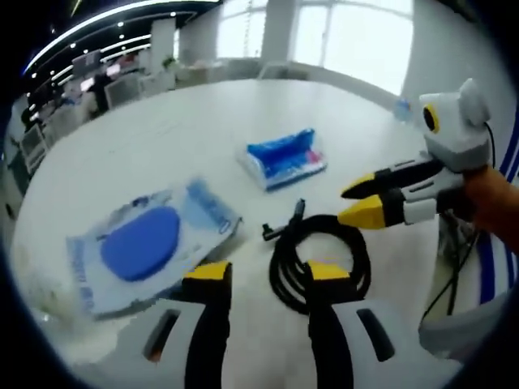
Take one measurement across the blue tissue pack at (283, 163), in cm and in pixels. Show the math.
True size ≈ 7.1 cm
Opposite edges: (275, 139), (290, 183)
Size in pixels = √((290 - 275)² + (183 - 139)²) = 46 px
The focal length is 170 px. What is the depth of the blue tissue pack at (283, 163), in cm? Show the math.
Distance from the camera = focal length × true size / size in pixels = 170 × 7.1 / 46 = 26.2 cm
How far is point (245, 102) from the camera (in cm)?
53.1
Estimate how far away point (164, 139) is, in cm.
31.1
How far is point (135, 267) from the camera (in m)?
0.119
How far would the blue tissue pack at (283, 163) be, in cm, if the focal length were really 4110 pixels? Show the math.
Distance from the camera = focal length × true size / size in pixels = 4110 × 7.1 / 46 = 634.4 cm
